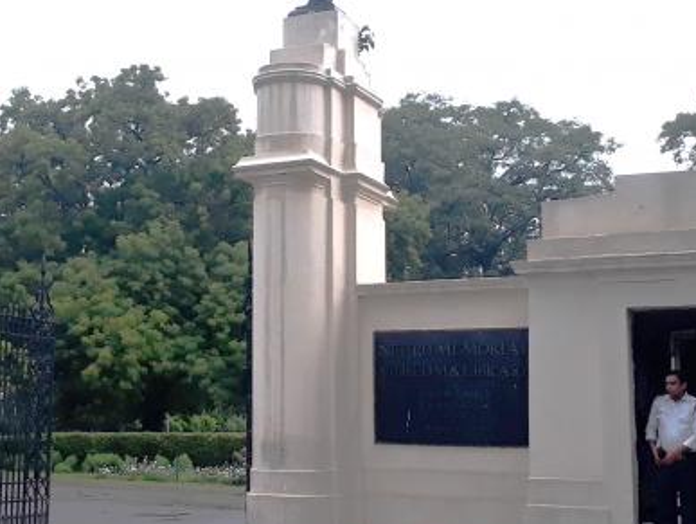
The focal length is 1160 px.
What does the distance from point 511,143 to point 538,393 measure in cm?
3326

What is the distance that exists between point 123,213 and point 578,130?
17774 mm

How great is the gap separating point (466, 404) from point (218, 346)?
19.6 m

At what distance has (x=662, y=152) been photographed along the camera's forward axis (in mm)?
33451

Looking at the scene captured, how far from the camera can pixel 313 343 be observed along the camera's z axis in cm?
1128

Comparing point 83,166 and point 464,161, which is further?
point 464,161

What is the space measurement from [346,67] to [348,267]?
218 cm

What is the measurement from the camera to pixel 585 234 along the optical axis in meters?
10.7

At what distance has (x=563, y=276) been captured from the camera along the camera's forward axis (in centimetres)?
1054

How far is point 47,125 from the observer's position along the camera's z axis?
36.0m

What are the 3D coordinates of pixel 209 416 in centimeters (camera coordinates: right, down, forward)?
(-353, 395, 2939)

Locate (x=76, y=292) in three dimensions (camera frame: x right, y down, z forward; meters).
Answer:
(-7.17, 0.81, 30.06)

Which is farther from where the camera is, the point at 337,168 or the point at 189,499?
the point at 189,499

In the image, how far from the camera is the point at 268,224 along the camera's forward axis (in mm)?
11500

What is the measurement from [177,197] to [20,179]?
487 cm

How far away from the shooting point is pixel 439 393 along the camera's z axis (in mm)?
11210

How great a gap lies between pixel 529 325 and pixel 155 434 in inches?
760

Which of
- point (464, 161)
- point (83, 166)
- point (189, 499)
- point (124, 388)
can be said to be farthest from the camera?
point (464, 161)

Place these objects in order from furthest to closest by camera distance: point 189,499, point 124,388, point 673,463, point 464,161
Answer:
point 464,161, point 124,388, point 189,499, point 673,463

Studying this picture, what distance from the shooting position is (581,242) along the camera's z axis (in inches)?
413

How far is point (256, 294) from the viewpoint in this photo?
37.8 feet

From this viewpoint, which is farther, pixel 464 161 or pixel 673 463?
pixel 464 161

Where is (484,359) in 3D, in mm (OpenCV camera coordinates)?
(1250, 905, 11033)
